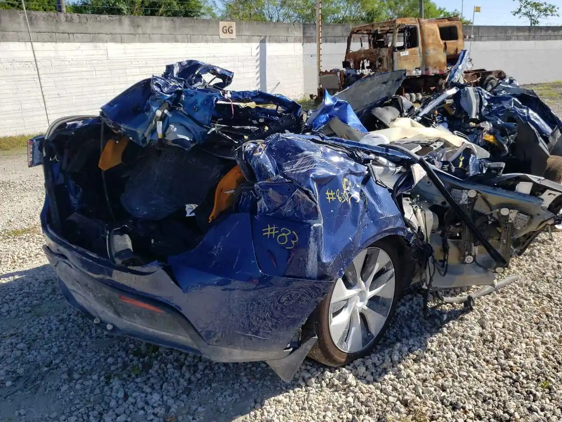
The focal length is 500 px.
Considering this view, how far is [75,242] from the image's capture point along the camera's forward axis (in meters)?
3.04

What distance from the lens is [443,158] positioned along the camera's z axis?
3.63 meters

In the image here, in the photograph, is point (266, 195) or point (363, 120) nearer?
point (266, 195)

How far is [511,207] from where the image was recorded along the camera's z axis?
11.1ft

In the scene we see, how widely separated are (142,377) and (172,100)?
64.2 inches

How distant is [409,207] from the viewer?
3.12 metres

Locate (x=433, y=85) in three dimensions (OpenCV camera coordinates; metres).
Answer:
(4.48, -3.69, 14.79)

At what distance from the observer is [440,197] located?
11.0 ft

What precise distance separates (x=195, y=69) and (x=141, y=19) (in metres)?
11.4

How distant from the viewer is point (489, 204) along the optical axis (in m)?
3.38

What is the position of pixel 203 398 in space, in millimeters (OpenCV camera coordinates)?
(-435, 1049, 2816)

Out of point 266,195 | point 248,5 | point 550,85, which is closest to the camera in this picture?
point 266,195

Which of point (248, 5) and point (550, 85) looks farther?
point (248, 5)

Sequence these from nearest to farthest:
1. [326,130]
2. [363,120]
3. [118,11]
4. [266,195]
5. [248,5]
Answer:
[266,195]
[326,130]
[363,120]
[118,11]
[248,5]

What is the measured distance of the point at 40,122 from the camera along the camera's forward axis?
491 inches

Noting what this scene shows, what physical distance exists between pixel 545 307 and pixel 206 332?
8.47 ft

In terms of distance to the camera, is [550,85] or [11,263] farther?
[550,85]

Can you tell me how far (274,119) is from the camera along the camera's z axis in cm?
318

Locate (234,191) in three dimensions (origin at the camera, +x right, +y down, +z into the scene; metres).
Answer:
(-0.24, -0.10, 2.58)

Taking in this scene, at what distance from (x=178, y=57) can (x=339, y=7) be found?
24.5m

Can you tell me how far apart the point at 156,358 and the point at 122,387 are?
0.30 metres

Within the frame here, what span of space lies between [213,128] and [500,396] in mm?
2176

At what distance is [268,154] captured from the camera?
8.15 ft
